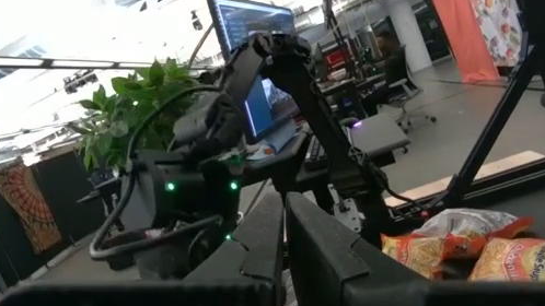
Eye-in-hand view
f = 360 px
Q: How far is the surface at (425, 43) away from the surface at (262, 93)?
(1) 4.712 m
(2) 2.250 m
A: (1) 4.712 m
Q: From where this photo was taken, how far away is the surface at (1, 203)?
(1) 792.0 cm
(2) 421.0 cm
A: (2) 421.0 cm
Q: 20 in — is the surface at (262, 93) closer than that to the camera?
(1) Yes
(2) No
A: (2) No
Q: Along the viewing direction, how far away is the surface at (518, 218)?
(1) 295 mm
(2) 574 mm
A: (2) 574 mm
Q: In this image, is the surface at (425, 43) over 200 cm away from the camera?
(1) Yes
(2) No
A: (1) Yes
